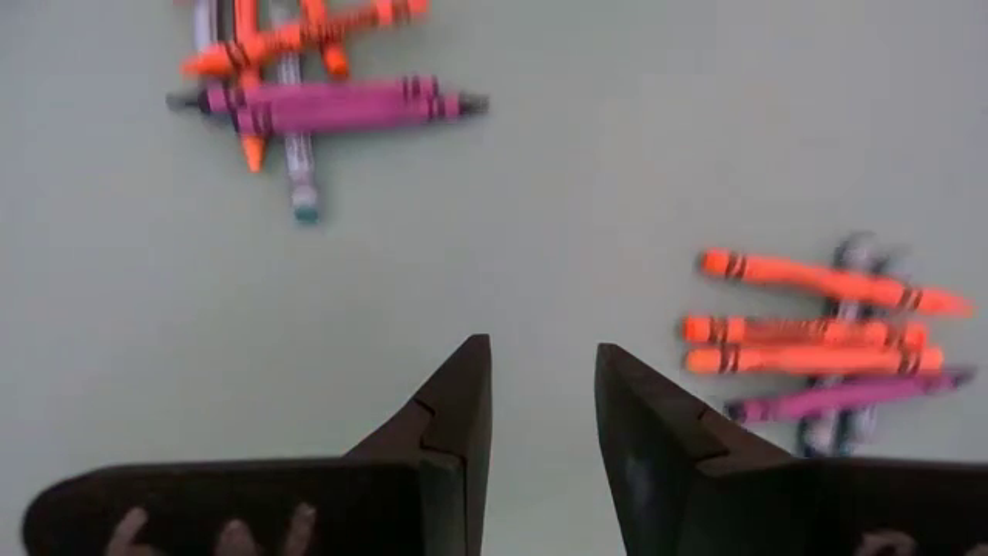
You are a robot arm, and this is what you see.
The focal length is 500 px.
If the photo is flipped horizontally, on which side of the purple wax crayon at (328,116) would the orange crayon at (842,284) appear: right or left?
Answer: left
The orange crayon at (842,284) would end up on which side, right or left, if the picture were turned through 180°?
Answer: left
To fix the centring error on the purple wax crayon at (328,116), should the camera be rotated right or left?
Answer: left
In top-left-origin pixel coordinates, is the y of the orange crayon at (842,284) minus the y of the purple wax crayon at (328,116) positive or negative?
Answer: positive
